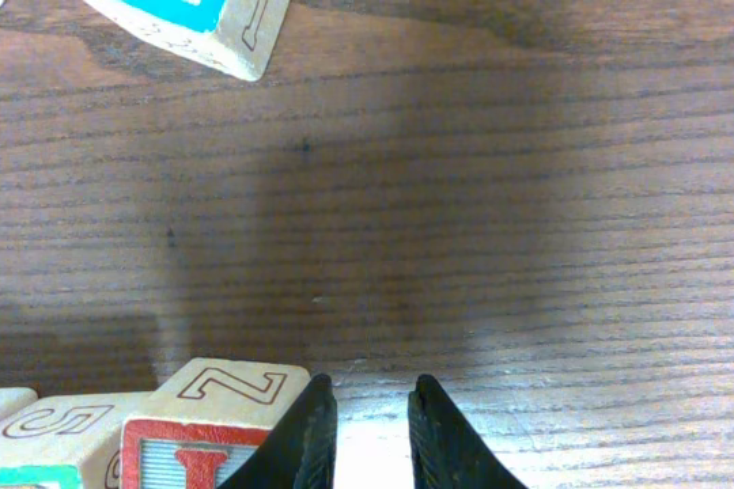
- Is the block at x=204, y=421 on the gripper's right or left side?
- Left
